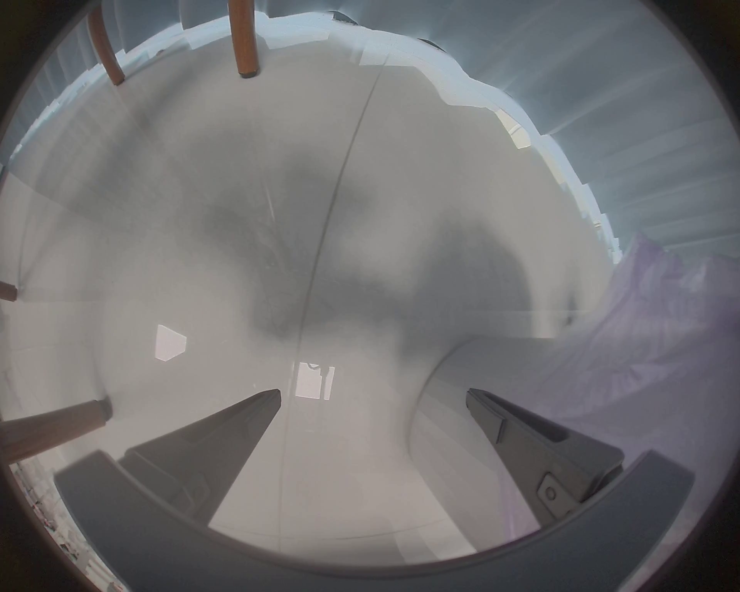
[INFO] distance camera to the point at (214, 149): 14 centimeters
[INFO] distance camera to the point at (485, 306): 22 centimeters
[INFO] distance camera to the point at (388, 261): 18 centimeters
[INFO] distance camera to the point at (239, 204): 15 centimeters
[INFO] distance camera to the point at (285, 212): 16 centimeters
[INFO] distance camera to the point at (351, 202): 18 centimeters
